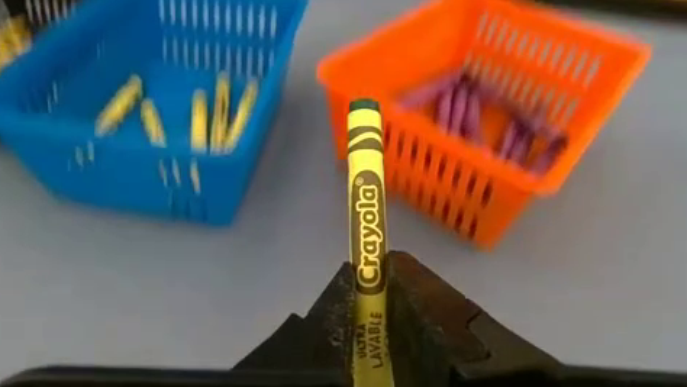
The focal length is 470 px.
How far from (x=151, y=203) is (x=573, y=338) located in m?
0.188

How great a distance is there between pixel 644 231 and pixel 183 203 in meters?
0.225

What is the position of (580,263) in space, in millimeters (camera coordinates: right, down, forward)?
(110, 32, 227)

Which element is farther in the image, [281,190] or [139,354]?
[281,190]

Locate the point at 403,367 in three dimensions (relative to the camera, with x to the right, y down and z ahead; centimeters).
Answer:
(0.9, 2.6, 7.2)

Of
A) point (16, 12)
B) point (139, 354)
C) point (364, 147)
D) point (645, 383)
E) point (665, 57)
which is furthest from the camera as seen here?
point (665, 57)

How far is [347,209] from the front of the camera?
0.764 ft

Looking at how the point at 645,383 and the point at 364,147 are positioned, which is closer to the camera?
the point at 645,383

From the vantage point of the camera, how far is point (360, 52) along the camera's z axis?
0.753 ft

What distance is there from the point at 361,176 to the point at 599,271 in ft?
0.543

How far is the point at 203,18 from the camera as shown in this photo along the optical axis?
0.280m

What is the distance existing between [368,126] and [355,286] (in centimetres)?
4.4

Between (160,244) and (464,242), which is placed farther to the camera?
(464,242)

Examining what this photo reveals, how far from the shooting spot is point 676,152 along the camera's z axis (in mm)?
293

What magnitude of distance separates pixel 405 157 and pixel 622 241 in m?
0.120

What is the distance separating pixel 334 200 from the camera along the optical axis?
23.6cm

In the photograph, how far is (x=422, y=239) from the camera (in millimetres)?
225

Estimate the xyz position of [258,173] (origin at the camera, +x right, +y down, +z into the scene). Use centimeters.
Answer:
(-4.5, -1.1, 24.4)

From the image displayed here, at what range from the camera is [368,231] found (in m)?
0.106

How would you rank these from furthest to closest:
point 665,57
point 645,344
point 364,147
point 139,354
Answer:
point 665,57, point 645,344, point 139,354, point 364,147

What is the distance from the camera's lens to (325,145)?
0.265m

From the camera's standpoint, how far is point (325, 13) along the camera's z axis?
368 mm

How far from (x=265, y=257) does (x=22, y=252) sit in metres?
0.106
